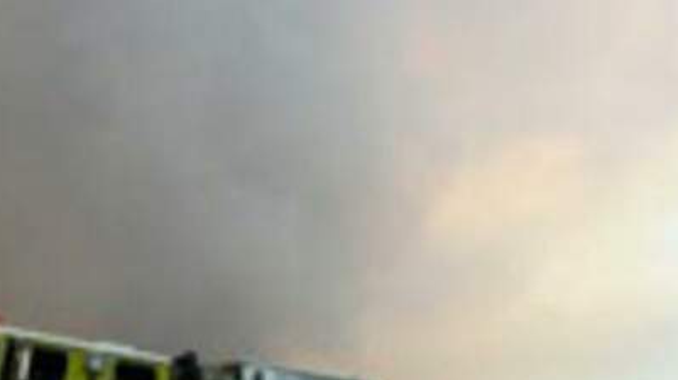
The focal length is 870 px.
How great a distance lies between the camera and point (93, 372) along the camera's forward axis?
10187 millimetres

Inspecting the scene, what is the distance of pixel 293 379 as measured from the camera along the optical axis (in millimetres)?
13587

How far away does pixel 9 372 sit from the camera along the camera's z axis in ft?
30.0

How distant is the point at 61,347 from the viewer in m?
9.90
